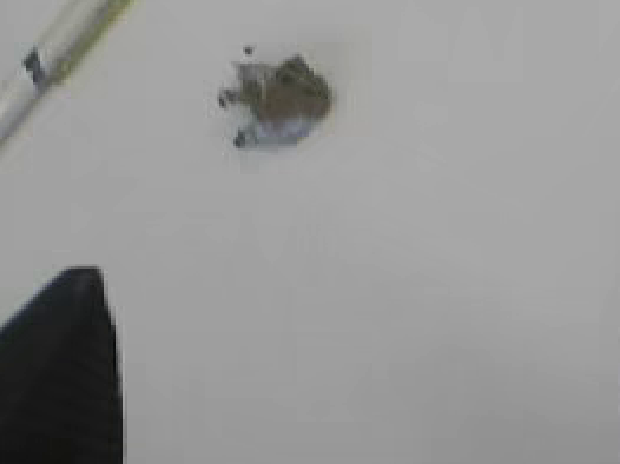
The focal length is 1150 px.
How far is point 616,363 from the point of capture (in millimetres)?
377

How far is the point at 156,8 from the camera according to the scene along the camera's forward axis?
1.387 ft

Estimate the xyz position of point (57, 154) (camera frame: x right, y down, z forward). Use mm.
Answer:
(-90, -28, 419)

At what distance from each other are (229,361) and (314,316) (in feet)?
0.10

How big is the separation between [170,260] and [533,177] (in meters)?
0.13

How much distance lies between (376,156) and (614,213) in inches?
3.25

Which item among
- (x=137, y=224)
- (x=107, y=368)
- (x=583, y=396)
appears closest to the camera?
(x=107, y=368)

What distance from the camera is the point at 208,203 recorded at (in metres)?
0.41

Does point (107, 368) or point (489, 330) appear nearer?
point (107, 368)

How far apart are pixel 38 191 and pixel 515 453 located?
0.607 feet

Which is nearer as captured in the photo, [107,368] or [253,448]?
[107,368]

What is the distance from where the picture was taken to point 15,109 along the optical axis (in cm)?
41.6

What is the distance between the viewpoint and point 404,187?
39.7 cm

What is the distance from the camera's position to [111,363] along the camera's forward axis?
12.0 centimetres

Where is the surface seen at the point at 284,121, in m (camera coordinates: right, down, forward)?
(-0.009, -0.037, 0.387)

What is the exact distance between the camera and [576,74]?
0.39 meters

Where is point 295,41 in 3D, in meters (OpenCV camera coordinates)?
(-0.005, -0.068, 0.412)

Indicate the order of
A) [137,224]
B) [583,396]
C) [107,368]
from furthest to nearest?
[137,224] → [583,396] → [107,368]

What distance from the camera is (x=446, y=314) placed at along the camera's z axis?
388mm

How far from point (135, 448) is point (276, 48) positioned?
0.468 feet

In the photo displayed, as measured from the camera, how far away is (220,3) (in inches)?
16.50

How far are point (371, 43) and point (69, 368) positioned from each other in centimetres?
31.6

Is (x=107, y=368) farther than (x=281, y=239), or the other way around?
(x=281, y=239)
